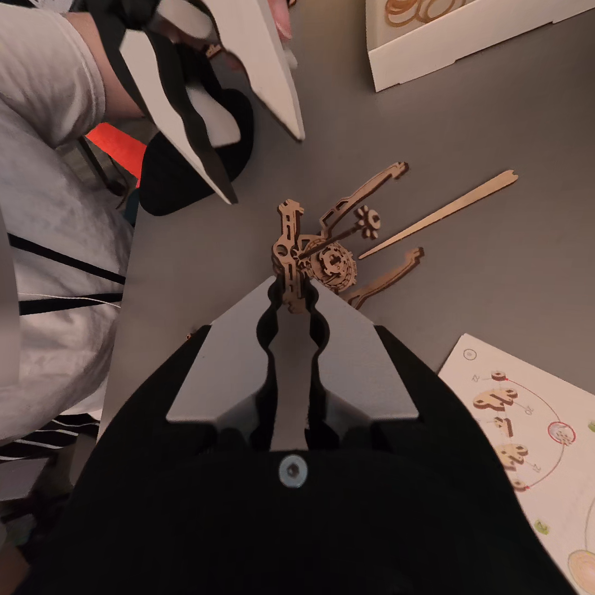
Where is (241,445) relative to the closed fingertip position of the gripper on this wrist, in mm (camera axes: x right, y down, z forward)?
(-11, 47, -95)

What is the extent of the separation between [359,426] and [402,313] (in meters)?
0.122

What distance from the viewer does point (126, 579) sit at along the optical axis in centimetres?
3.8

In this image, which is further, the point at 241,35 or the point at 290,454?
the point at 241,35

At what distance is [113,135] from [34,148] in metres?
1.603

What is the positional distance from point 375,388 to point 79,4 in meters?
0.927

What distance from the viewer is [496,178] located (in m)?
0.157

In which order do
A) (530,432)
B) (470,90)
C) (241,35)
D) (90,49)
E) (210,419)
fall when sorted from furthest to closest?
(90,49)
(470,90)
(530,432)
(241,35)
(210,419)

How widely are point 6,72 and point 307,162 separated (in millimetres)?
314

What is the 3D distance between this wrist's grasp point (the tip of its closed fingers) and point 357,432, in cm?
10.5

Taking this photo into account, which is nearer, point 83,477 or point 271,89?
point 83,477

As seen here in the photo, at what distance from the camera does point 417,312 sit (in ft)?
0.545

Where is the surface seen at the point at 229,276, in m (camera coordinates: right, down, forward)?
(-0.068, -0.021, 0.252)

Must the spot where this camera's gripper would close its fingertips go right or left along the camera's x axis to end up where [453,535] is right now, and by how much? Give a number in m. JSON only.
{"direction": "right", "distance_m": 0.028}

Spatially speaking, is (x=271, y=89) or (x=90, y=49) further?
(x=90, y=49)

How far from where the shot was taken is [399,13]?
8.48 inches

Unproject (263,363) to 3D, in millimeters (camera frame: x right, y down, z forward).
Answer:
(-11, 21, 79)

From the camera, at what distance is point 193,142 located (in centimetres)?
14.4

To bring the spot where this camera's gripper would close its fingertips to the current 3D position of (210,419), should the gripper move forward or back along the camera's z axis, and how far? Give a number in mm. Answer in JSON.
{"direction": "back", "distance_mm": 90}

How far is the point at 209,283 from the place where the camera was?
264 millimetres

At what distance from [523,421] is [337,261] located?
0.132m

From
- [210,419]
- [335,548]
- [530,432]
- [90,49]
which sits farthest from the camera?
[90,49]

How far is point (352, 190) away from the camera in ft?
0.678

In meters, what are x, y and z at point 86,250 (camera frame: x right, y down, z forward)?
(-0.262, -0.058, 0.310)

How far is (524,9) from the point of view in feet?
0.510

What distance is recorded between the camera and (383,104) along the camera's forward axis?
0.684 ft

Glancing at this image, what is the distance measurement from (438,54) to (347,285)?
0.182 m
